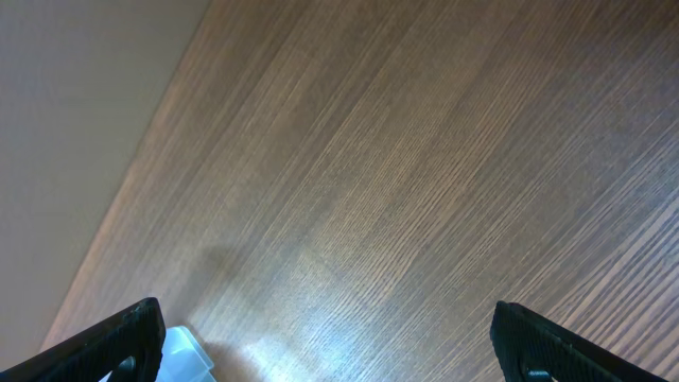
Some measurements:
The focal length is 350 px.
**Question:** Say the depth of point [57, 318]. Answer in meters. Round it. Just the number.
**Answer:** 0.53

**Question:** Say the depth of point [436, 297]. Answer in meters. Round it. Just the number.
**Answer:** 0.31

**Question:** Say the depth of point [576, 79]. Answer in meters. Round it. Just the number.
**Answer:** 0.28

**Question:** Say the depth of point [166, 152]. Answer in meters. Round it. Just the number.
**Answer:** 0.45

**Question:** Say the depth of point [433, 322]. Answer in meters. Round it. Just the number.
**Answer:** 0.31

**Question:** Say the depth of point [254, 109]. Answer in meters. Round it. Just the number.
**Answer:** 0.40

